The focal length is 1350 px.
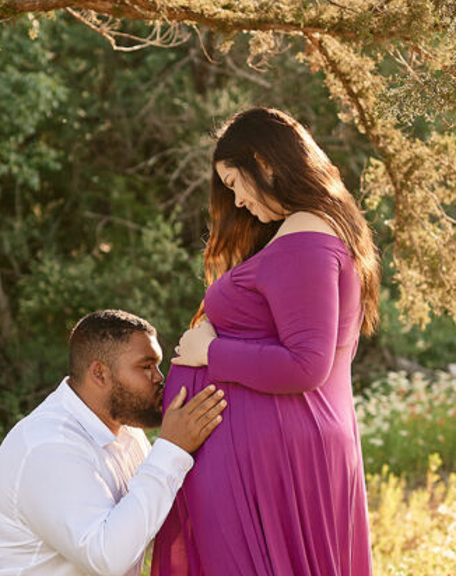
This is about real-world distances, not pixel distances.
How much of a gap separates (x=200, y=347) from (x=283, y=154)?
2.07 feet

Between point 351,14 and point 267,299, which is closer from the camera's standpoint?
point 267,299

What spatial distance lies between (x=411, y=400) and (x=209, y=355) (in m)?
7.16

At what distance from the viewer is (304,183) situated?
410cm

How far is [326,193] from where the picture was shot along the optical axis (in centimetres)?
412

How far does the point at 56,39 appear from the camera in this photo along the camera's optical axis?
12116mm

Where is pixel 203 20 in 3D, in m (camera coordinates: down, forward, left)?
(-1.15, 5.89, 0.11)

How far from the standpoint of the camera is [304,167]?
13.5 ft

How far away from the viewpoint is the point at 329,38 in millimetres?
6110

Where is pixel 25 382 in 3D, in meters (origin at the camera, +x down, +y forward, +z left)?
(0.84, 11.91, 1.79)

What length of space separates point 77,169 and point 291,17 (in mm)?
7213

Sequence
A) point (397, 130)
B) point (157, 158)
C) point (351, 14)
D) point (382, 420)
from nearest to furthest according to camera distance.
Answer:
point (351, 14) → point (397, 130) → point (382, 420) → point (157, 158)

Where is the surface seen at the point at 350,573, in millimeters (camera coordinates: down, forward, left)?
(870, 4101, -372)

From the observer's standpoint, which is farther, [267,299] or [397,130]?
[397,130]

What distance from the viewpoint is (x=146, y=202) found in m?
13.0

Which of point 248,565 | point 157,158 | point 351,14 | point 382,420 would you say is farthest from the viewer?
point 157,158

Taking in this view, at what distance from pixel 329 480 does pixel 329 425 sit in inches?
6.4

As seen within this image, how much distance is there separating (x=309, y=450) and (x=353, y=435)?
256 mm

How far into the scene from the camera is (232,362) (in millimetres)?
3980

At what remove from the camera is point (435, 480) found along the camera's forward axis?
9255mm

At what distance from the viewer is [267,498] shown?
3956mm

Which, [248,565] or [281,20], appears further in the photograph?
[281,20]

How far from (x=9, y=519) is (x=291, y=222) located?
1206 mm
